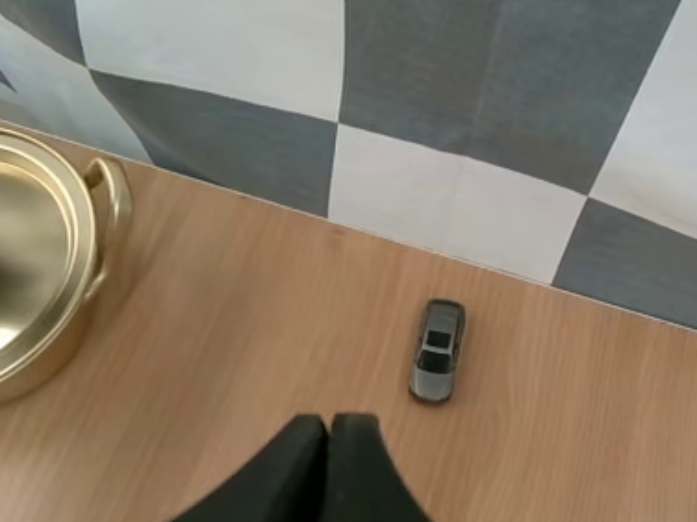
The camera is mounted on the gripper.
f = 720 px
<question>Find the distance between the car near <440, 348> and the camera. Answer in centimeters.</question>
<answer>42.7 cm.</answer>
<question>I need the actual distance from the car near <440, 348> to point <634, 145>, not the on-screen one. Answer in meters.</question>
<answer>0.161 m.</answer>
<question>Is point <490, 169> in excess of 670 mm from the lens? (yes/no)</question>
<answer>No.</answer>
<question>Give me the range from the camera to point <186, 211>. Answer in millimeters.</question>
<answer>496 mm.</answer>
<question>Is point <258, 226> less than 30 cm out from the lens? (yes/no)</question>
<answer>No.</answer>
